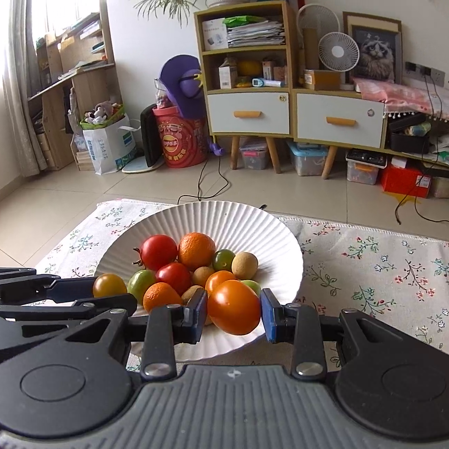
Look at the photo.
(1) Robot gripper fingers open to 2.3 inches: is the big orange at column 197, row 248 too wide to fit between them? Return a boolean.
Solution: False
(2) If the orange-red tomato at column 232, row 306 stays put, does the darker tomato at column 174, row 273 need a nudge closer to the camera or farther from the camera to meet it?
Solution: Closer
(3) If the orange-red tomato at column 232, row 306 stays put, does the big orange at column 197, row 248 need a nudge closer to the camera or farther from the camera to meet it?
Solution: Closer
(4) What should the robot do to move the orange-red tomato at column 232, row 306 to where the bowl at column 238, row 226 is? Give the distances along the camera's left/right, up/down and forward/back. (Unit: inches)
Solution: 0.2 inches right, then 1.7 inches up, then 6.5 inches forward
